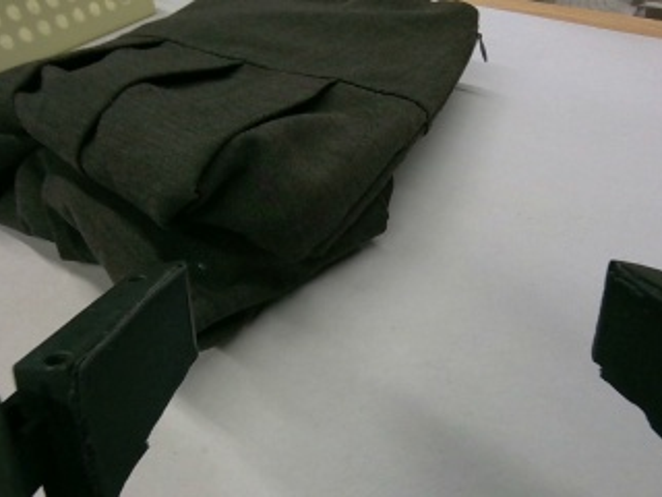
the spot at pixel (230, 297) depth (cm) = 15.7
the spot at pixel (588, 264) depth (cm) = 17.8
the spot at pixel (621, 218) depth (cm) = 19.4
